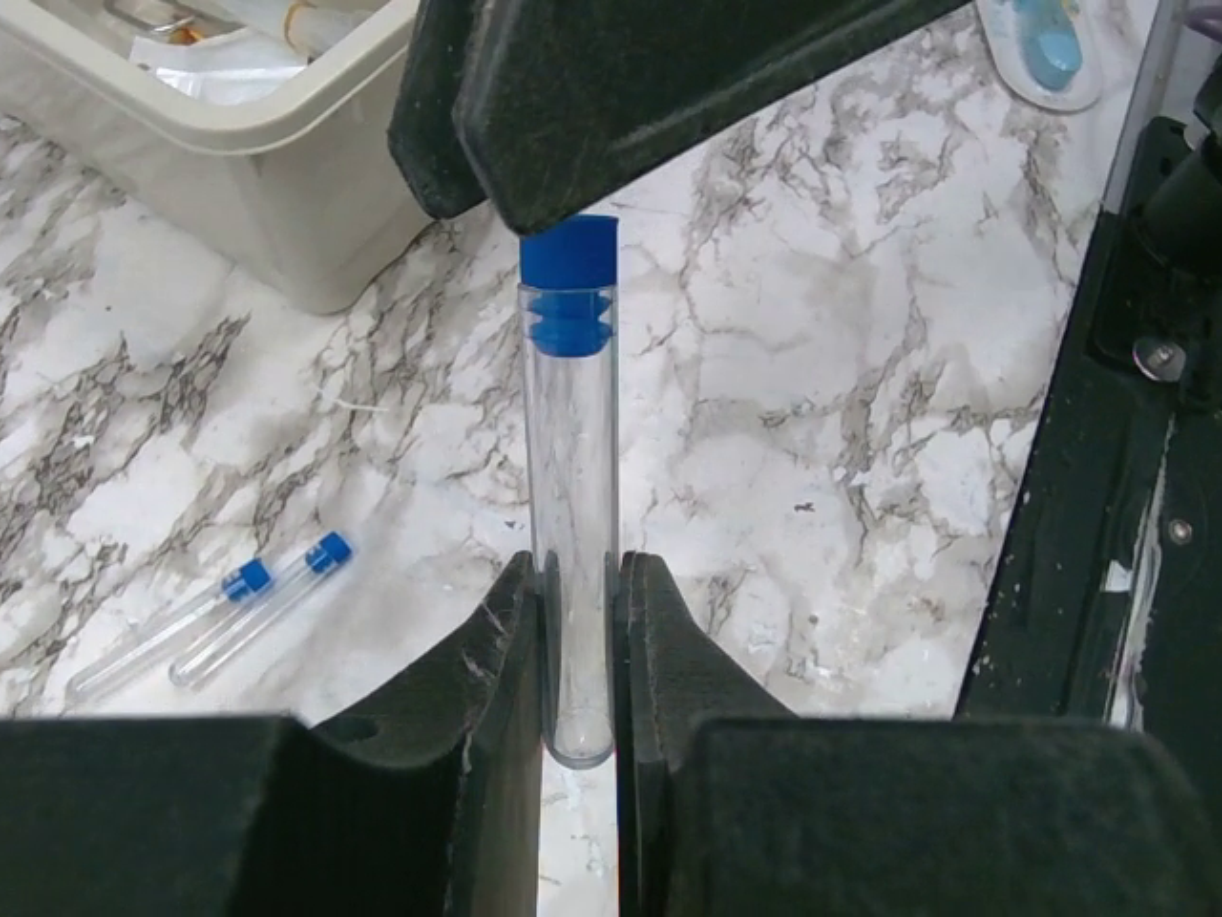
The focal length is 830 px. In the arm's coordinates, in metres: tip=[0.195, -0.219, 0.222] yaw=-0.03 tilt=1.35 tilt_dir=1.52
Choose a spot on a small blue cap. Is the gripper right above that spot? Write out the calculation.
Small blue cap: pixel (571, 256)
Spot straight below the gripper: (591, 573)
Error right in the picture ≈ -0.006 m
Error up in the picture ≈ 0.017 m
Picture right, in the arm's axes = (cos(yaw), sin(yaw)) = (cos(-0.03), sin(-0.03)) = (1.000, -0.030)
Picture up, in the arm's axes = (-sin(yaw), cos(yaw)) = (0.030, 1.000)
Move = error right × picture right + error up × picture up = -0.006 × (1.000, -0.030) + 0.017 × (0.030, 1.000) = (-0.005, 0.017) m
Goal = tip + move = (0.195, -0.219) + (-0.005, 0.017) = (0.190, -0.202) m
Distance to move = √((-0.005)² + 0.017²) = 0.018 m
Lined up (within 0.02 m)? 0.018 < 0.02, so yes
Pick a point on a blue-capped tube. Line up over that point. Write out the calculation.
Blue-capped tube: pixel (228, 639)
Spot straight below the gripper: (591, 573)
Error right in the picture ≈ -0.142 m
Error up in the picture ≈ 0.042 m, after correcting for the viewing angle (in raw pixels, the point is below the landing spot)
Picture right, in the arm's axes = (cos(yaw), sin(yaw)) = (cos(-0.03), sin(-0.03)) = (1.000, -0.030)
Picture up, in the arm's axes = (-sin(yaw), cos(yaw)) = (0.030, 1.000)
Move = error right × picture right + error up × picture up = -0.142 × (1.000, -0.030) + 0.042 × (0.030, 1.000) = (-0.141, 0.046) m
Goal = tip + move = (0.195, -0.219) + (-0.141, 0.046) = (0.054, -0.173) m
Distance to move = √((-0.141)² + 0.046²) = 0.148 m
Lined up before the move (within 0.02 m)? 0.148 ≥ 0.02, so no
